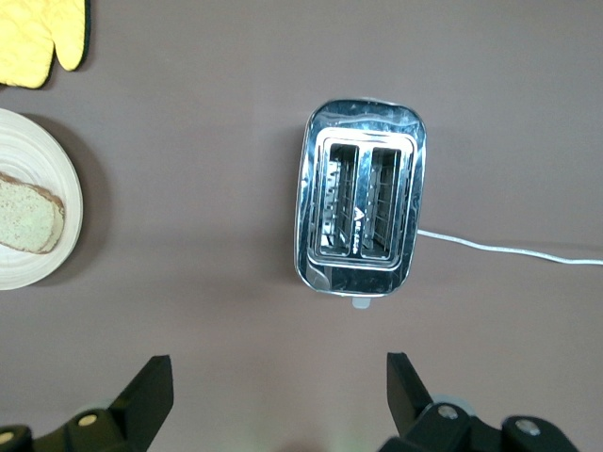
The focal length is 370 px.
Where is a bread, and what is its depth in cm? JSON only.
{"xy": [32, 214], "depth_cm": 60.4}
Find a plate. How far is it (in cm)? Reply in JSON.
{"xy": [32, 157], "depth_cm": 60.1}
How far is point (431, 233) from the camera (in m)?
0.638
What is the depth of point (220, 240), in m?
0.641
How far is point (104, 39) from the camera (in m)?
0.597
